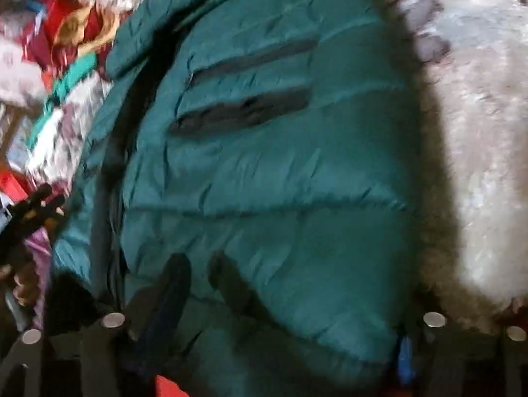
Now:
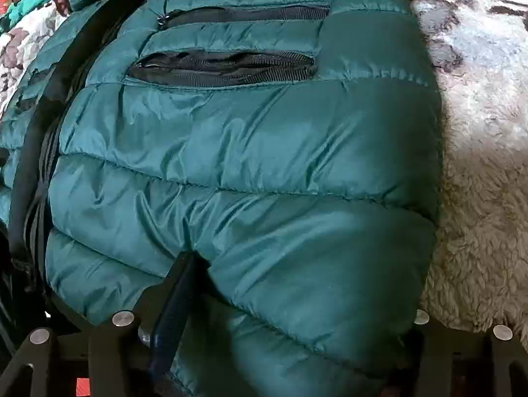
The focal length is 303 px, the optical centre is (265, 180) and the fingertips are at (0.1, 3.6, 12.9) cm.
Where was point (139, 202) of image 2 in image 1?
[188, 236]
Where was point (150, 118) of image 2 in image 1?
[189, 168]
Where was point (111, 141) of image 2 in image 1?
[163, 191]
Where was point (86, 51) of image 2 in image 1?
[133, 117]
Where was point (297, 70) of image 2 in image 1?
[293, 104]
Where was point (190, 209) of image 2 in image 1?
[223, 234]
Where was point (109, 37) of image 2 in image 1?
[150, 101]
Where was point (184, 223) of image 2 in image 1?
[219, 250]
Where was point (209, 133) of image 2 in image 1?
[229, 170]
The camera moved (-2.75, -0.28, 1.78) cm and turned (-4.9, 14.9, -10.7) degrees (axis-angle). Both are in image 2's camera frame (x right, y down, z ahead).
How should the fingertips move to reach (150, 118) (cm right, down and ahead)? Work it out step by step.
Same point in image 1: (189, 168)
Lens distortion: too large to triangulate
Estimated depth ≈ 13.7 cm
Right of the camera ≈ -5.6 cm
Down from the camera ≈ -3.0 cm
From the fingertips = (right, down, depth) − fingertips = (-5.6, -3.0, 13.7) − (0.1, 3.6, 12.9) = (-5.7, -6.6, 0.8) cm
Between the fingers? no
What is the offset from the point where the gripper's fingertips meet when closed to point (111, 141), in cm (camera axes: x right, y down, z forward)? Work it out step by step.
Same point in image 1: (163, 191)
Lens distortion: too large to triangulate
Estimated depth ≈ 14.1 cm
Right of the camera ≈ -8.0 cm
Down from the camera ≈ -2.0 cm
From the fingertips = (right, down, depth) − fingertips = (-8.0, -2.0, 14.1) − (0.1, 3.6, 12.9) = (-8.1, -5.6, 1.2) cm
Between the fingers? no
